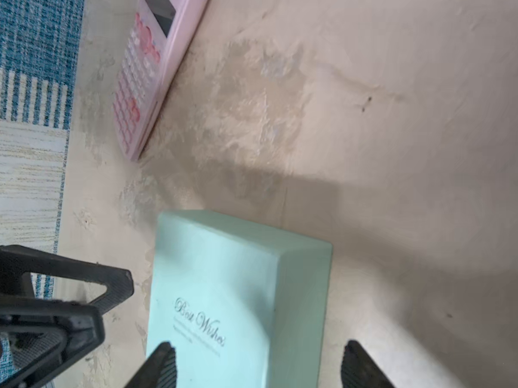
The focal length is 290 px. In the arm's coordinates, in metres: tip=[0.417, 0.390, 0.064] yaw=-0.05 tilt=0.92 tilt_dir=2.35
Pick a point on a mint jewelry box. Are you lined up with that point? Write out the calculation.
Mint jewelry box: pixel (240, 274)
Where the gripper would land if it went straight down: (303, 339)
Error right in the image ≈ -0.019 m
Error up in the image ≈ 0.023 m
Image right, in the arm's axes = (cos(yaw), sin(yaw)) = (cos(-0.05), sin(-0.05)) = (0.999, -0.050)
Image up, in the arm's axes = (-sin(yaw), cos(yaw)) = (0.050, 0.999)
Move = error right * image right + error up * image up = -0.019 * (0.999, -0.050) + 0.023 * (0.050, 0.999) = (-0.018, 0.024) m
Goal = tip + move = (0.417, 0.390) + (-0.018, 0.024) = (0.399, 0.414) m
Distance to move = sqrt((-0.018)^2 + 0.024^2) = 0.030 m
Lined up (within 0.02 m)? 0.030 >= 0.02, so no
